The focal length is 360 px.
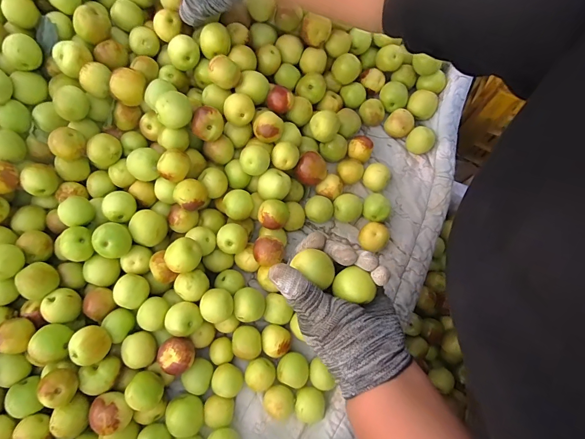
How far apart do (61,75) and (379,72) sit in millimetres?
398

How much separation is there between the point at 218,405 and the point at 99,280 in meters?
0.188

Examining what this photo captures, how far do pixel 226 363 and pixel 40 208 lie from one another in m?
0.278

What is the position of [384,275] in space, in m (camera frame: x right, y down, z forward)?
(0.078, 0.048, 0.308)

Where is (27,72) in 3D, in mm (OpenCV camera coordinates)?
(-298, -165, 385)

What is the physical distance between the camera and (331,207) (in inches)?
17.56

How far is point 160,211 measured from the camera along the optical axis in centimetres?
41.9

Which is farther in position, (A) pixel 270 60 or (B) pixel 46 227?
(A) pixel 270 60

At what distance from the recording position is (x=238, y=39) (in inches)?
17.26

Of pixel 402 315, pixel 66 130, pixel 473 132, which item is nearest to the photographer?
pixel 66 130

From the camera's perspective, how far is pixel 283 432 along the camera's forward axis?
0.392 m

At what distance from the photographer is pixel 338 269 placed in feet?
1.077

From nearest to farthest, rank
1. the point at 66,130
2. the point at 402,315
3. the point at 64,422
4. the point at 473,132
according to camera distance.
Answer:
the point at 64,422
the point at 66,130
the point at 402,315
the point at 473,132

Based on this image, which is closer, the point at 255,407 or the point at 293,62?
the point at 255,407

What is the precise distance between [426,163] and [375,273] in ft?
0.790

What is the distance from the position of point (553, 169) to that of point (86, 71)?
0.430 meters

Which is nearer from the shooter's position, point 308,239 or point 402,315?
point 308,239

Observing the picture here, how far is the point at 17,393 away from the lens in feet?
1.137

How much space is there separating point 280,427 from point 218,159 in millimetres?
314

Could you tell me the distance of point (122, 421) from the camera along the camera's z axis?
344mm

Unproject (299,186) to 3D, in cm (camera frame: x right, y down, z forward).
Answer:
(0.8, -4.1, 45.1)

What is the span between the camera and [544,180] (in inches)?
9.11

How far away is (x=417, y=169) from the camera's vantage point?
491 mm
